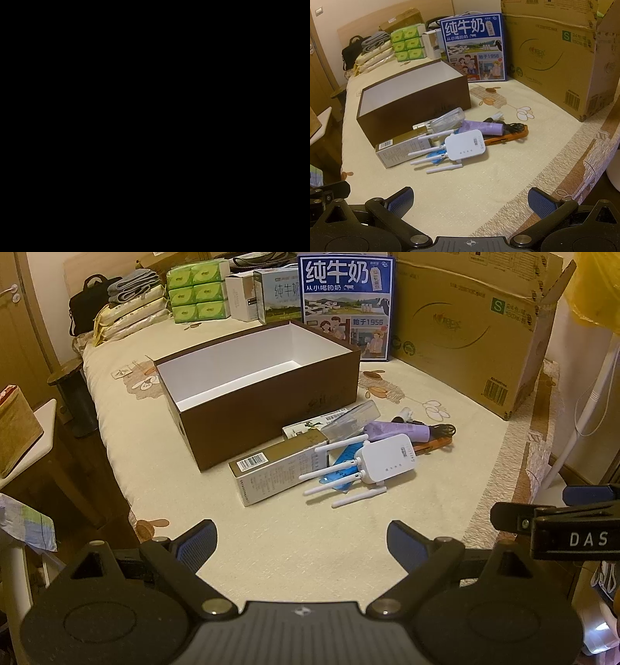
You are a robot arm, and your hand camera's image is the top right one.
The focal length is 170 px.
Tell me the distance from the camera to the long olive carton at (400, 149). Use a full sentence.
=> Looking through the camera, the long olive carton at (400, 149) is about 411mm away.
Tell me the distance from the camera to the spot at (436, 137). Use a full sentence.
=> Looking through the camera, the spot at (436, 137) is about 418mm away.
Tell me the distance from the camera to the purple tube at (483, 127). Use a full sentence.
=> Looking through the camera, the purple tube at (483, 127) is about 432mm away.
Tell me the distance from the camera to the blue milk carton at (475, 47). Use a full sentence.
=> Looking through the camera, the blue milk carton at (475, 47) is about 624mm away.
Tell me the distance from the camera to the spot at (553, 73). Use a full sentence.
=> Looking through the camera, the spot at (553, 73) is about 483mm away.
Tell me the distance from the camera to the open brown box at (415, 110). Use a full sentence.
=> Looking through the camera, the open brown box at (415, 110) is about 495mm away.
